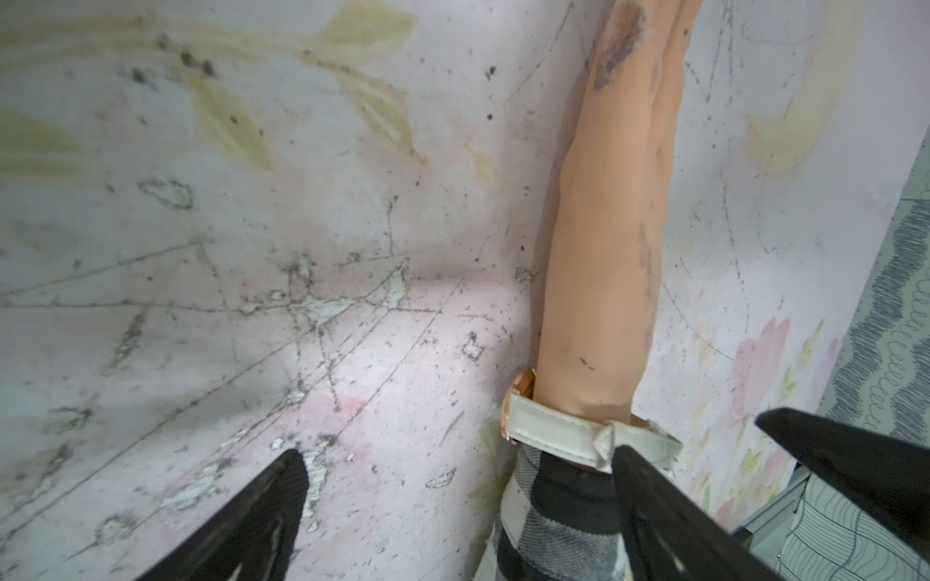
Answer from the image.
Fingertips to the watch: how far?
0.054 m
